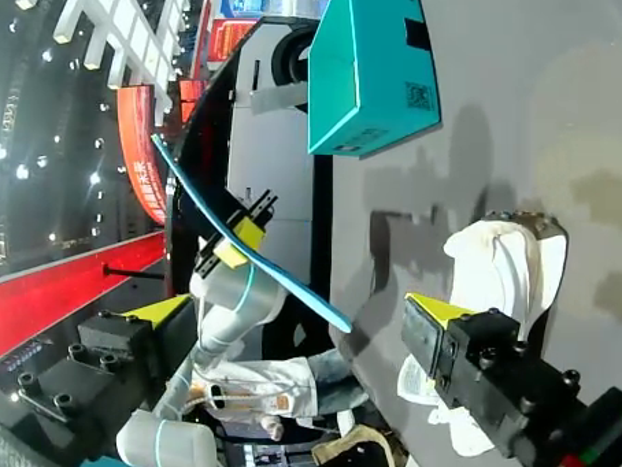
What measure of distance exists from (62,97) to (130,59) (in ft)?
6.817

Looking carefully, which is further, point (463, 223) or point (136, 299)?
point (136, 299)

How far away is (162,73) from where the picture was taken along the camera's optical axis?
538.5cm

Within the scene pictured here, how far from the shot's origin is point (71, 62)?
139.99 inches

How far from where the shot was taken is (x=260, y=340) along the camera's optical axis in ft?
8.816

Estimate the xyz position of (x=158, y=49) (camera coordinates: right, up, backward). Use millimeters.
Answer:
(-3667, 4285, -5217)

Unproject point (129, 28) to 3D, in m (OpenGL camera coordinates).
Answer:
(-4.263, 4.656, -4.514)

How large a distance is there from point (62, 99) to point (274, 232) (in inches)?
205.64

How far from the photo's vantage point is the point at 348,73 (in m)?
0.722

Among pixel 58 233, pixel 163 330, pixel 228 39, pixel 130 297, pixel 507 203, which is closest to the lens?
pixel 163 330

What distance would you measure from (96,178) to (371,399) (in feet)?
21.647

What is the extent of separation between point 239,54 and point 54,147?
14.429 ft

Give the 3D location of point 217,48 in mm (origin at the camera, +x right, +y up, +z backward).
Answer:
(-2083, 4055, -5258)

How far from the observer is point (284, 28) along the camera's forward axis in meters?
2.484

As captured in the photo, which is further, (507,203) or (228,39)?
(228,39)

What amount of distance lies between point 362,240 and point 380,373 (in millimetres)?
344

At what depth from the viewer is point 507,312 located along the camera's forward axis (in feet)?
0.637

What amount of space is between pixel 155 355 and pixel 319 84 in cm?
77.1

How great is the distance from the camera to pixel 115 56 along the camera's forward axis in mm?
4552

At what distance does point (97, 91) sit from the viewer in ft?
14.765

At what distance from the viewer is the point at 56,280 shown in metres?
3.937

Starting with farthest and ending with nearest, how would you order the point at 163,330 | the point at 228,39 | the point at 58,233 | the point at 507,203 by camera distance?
the point at 228,39 → the point at 58,233 → the point at 507,203 → the point at 163,330

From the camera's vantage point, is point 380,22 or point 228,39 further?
point 228,39
